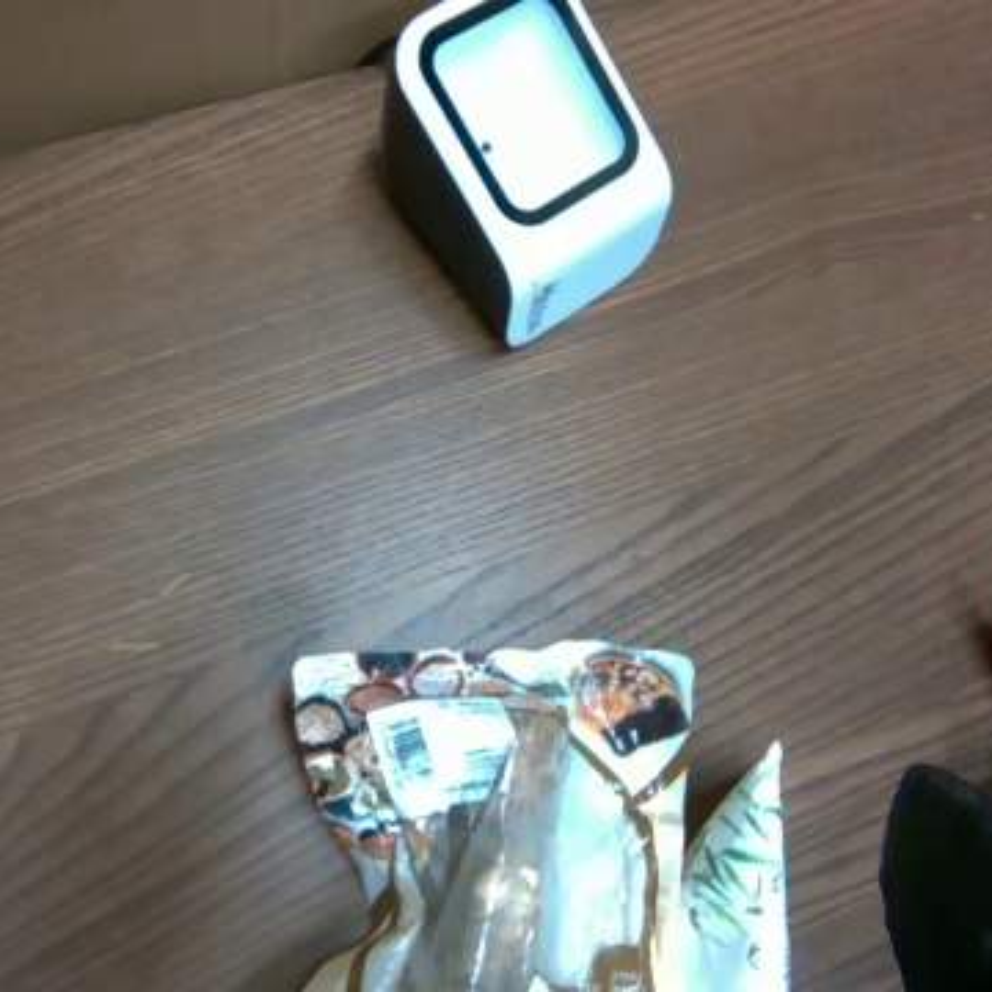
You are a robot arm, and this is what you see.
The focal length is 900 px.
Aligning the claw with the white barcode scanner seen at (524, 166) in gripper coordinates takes 5.0 cm to the right and 3.5 cm up.
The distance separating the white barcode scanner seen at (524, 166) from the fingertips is 30.8 cm.
